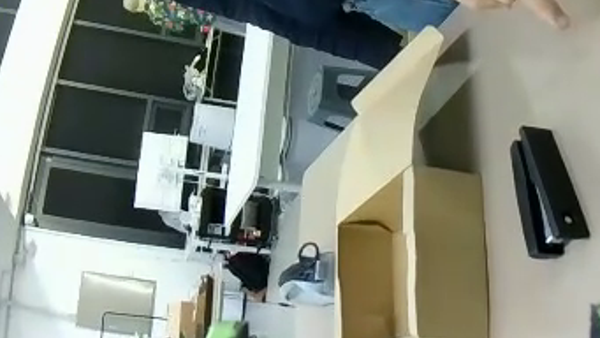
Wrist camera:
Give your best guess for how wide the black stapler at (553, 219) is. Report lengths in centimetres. 5.0 cm
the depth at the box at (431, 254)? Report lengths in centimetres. 63.3 cm
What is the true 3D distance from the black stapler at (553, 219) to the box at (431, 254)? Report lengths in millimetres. 158 mm
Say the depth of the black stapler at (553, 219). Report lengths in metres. 0.516 m
